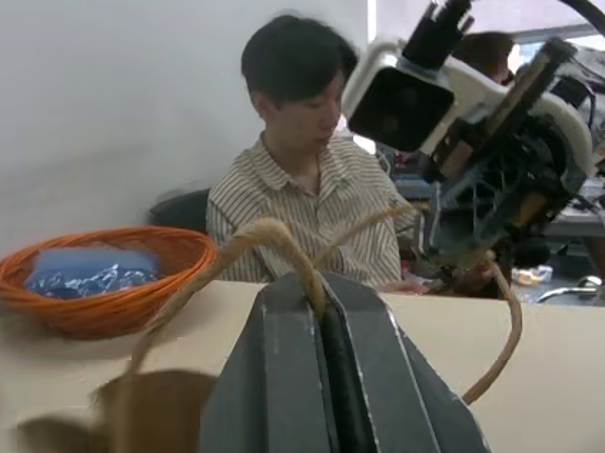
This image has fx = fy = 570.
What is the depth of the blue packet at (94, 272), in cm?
72.8
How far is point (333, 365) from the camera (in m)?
0.071
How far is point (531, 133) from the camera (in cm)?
26.0
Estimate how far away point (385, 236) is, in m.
1.068
